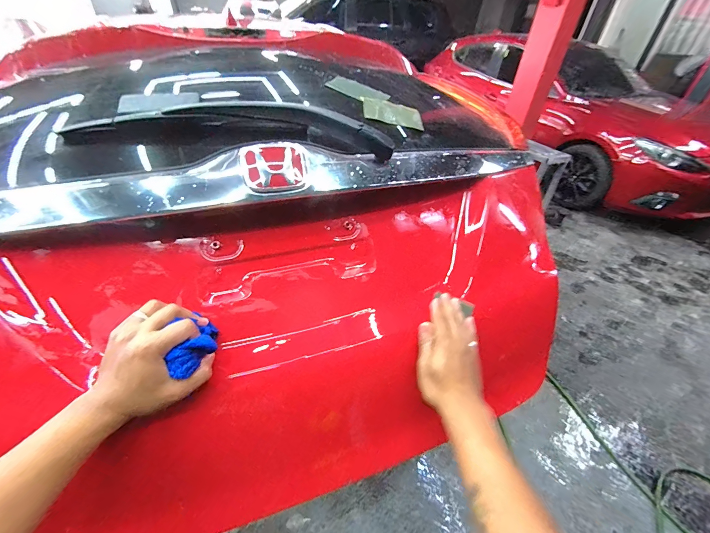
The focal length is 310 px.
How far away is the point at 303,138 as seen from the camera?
1.666ft

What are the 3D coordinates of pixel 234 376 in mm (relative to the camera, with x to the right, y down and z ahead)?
(-169, 154, 434)

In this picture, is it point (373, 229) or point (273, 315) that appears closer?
point (273, 315)

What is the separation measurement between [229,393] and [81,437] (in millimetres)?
156

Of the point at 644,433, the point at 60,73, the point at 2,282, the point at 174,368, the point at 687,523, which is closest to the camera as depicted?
the point at 174,368

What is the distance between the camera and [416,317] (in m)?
0.52

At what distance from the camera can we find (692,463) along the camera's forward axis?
1525mm

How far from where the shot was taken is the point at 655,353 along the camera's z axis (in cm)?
197.6

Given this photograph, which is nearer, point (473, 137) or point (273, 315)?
point (273, 315)

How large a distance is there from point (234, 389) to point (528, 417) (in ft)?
5.30

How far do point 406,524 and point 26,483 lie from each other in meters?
1.35

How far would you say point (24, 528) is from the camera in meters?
0.29

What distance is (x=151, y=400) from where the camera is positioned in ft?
1.14

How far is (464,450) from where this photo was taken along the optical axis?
37.1 cm

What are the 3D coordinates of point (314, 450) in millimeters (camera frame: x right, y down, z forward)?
(-61, 277, 468)

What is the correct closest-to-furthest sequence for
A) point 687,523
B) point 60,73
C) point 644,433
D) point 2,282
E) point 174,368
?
point 174,368
point 2,282
point 60,73
point 687,523
point 644,433

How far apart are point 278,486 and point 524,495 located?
32.1 centimetres

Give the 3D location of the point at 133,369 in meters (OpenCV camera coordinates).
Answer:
(-0.242, 0.113, 0.340)

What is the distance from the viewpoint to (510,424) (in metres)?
1.51

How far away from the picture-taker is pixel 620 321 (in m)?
2.17

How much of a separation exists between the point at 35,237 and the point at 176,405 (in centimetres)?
28.5

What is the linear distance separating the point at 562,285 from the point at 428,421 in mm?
2447

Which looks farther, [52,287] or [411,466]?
[411,466]
